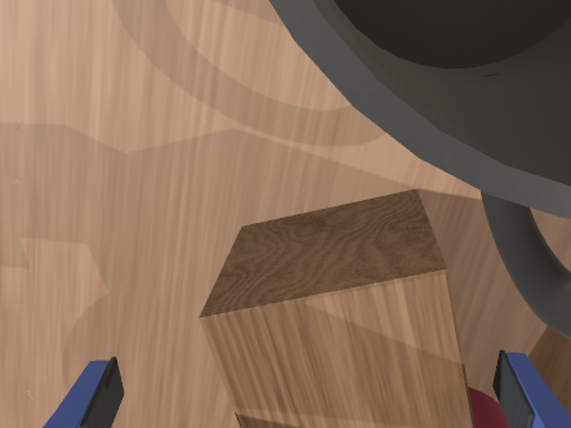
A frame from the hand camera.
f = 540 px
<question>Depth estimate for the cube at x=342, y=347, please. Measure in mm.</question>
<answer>Roughly 120 millimeters from the viewpoint.</answer>
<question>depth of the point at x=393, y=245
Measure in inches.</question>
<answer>Depth: 5.1 inches.</answer>
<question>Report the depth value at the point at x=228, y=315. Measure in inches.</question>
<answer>Maybe 4.7 inches.</answer>
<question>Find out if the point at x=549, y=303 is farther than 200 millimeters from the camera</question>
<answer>nope</answer>
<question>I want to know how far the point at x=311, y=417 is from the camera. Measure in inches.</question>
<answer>5.0 inches, roughly.</answer>
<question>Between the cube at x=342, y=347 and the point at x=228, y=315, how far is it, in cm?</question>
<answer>Straight line: 2.6 centimeters.</answer>
